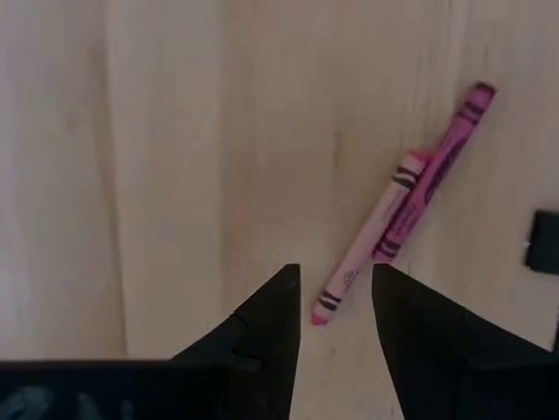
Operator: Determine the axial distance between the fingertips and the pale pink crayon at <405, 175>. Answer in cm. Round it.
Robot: Around 6 cm forward.
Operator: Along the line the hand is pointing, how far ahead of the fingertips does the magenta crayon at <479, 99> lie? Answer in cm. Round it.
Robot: About 6 cm.
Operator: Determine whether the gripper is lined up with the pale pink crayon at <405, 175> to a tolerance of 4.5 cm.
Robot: yep
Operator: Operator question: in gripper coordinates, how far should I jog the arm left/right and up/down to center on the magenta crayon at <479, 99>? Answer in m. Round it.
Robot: You'd move 0.06 m to the right and 0.05 m up.
